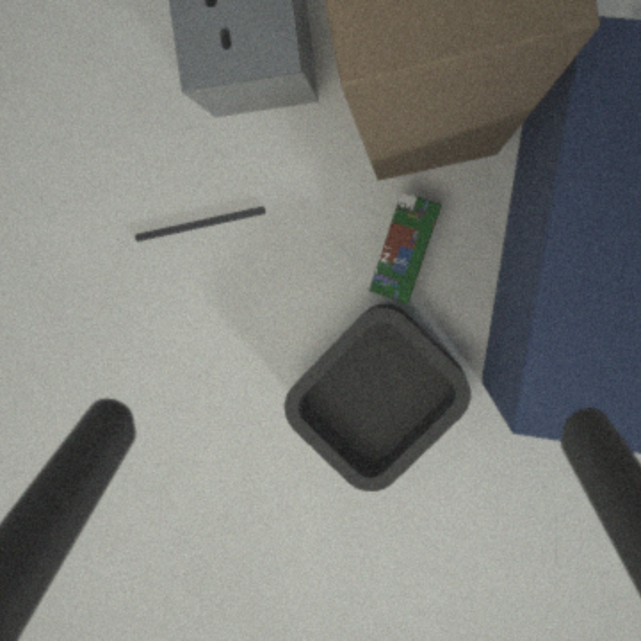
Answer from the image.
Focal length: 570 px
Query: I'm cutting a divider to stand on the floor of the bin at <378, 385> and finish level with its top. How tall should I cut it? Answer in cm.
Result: 2.9
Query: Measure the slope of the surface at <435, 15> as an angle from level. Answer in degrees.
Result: 0
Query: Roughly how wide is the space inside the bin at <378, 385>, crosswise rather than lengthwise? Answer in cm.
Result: 6.1
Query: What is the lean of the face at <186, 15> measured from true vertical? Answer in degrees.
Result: 90
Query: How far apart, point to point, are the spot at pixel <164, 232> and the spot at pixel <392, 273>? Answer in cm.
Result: 14.2
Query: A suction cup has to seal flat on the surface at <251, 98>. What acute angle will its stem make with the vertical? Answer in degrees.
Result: 90
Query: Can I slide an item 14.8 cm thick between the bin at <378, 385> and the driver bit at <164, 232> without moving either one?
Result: nope
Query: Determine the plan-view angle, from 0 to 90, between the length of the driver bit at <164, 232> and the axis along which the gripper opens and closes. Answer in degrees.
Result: 13
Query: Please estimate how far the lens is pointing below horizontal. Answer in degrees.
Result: 79
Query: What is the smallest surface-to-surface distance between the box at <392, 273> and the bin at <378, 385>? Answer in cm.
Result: 0.5
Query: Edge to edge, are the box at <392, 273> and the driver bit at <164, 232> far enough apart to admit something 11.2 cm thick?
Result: nope
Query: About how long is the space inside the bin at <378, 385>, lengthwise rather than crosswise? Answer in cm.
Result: 7.2
